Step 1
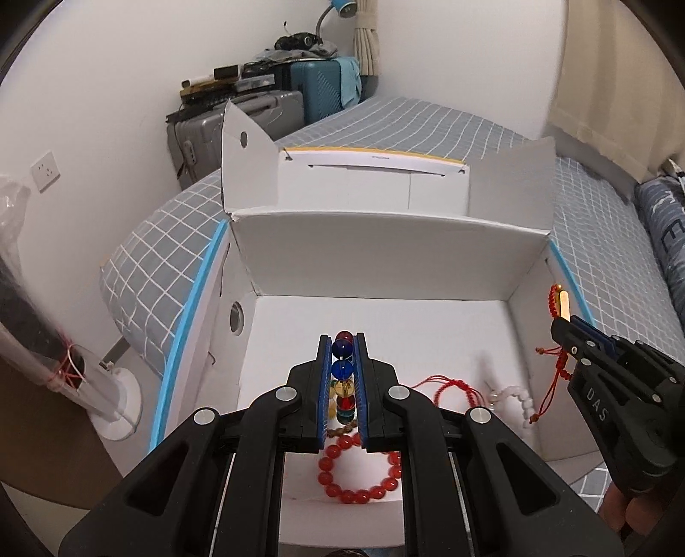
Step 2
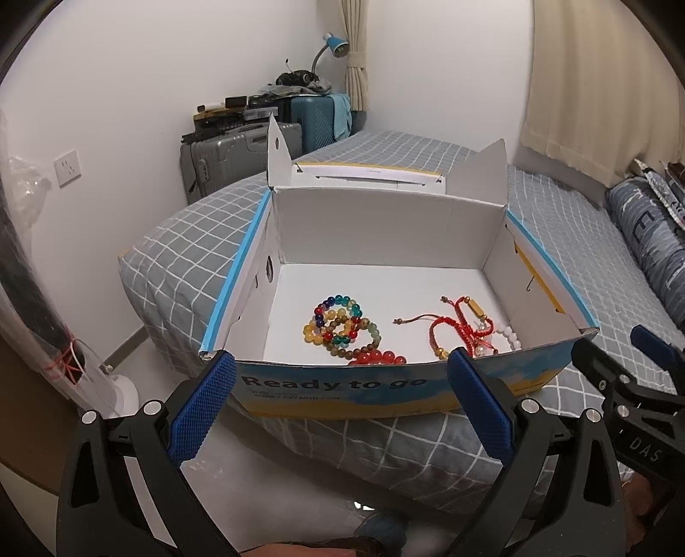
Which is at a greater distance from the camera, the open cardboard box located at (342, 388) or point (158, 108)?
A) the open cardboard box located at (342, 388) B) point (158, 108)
B) point (158, 108)
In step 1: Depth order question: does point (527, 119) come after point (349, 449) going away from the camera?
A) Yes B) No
A) Yes
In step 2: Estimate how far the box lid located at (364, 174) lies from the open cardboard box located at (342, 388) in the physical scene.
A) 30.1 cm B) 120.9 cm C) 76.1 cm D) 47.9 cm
D) 47.9 cm
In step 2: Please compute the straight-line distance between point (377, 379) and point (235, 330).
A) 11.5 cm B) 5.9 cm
A) 11.5 cm
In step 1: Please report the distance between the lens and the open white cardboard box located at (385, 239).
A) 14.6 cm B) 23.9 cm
B) 23.9 cm
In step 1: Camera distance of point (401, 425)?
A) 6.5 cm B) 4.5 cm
A) 6.5 cm
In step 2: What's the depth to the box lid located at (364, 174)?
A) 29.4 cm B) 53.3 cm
B) 53.3 cm
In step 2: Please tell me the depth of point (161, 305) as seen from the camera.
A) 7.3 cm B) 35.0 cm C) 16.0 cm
B) 35.0 cm
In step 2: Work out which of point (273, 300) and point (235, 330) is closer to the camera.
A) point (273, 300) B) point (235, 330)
B) point (235, 330)
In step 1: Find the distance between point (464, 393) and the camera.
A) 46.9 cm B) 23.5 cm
B) 23.5 cm
